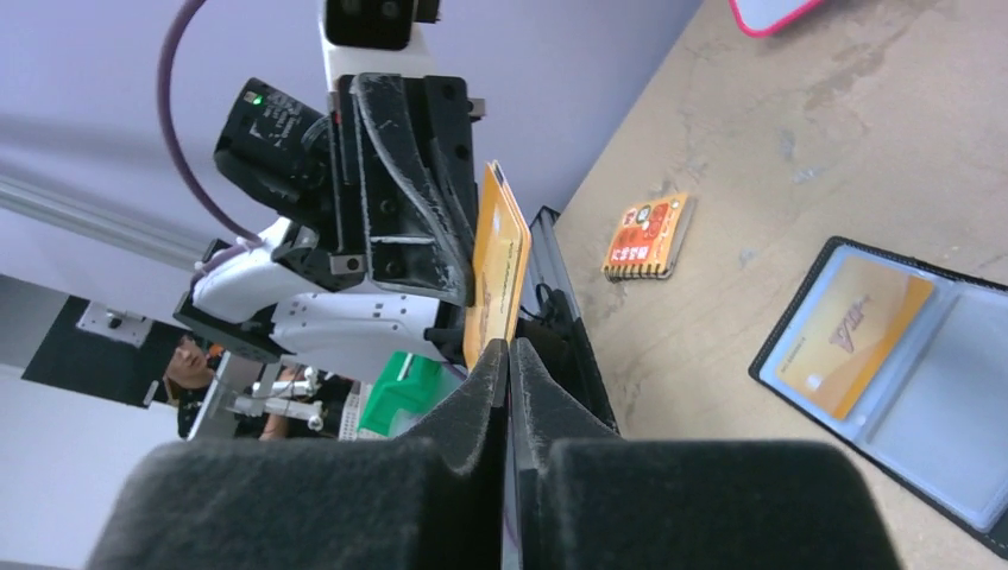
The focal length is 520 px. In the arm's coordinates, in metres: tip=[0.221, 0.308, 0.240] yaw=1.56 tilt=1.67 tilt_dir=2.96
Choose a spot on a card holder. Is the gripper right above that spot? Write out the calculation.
Card holder: pixel (883, 355)
Where the gripper would land: (955, 525)
Offset right in the image ≈ 0.020 m, after correcting for the viewing angle (in raw pixels, the point is left of the landing spot)
Offset up in the image ≈ 0.080 m
Image right, in the arm's axes = (cos(yaw), sin(yaw)) = (cos(1.56), sin(1.56)) = (0.011, 1.000)
Image up, in the arm's axes = (-sin(yaw), cos(yaw)) = (-1.000, 0.011)
Move = offset right × image right + offset up × image up = 0.020 × (0.011, 1.000) + 0.080 × (-1.000, 0.011) = (-0.080, 0.021) m
New position = tip + move = (0.221, 0.308) + (-0.080, 0.021) = (0.141, 0.329) m
Length of the move = √((-0.080)² + 0.021²) = 0.083 m
Lined up (within 0.02 m)? 0.083 ≥ 0.02, so no
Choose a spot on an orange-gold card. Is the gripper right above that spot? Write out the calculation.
Orange-gold card: pixel (873, 299)
Where the gripper would land: (955, 525)
Offset right in the image ≈ 0.034 m, after correcting for the viewing angle (in raw pixels, the point is left of the landing spot)
Offset up in the image ≈ 0.110 m
Image right, in the arm's axes = (cos(yaw), sin(yaw)) = (cos(1.56), sin(1.56)) = (0.011, 1.000)
Image up, in the arm's axes = (-sin(yaw), cos(yaw)) = (-1.000, 0.011)
Move = offset right × image right + offset up × image up = 0.034 × (0.011, 1.000) + 0.110 × (-1.000, 0.011) = (-0.110, 0.035) m
New position = tip + move = (0.221, 0.308) + (-0.110, 0.035) = (0.111, 0.343) m
Length of the move = √((-0.110)² + 0.035²) = 0.115 m
Lined up (within 0.02 m)? 0.115 ≥ 0.02, so no
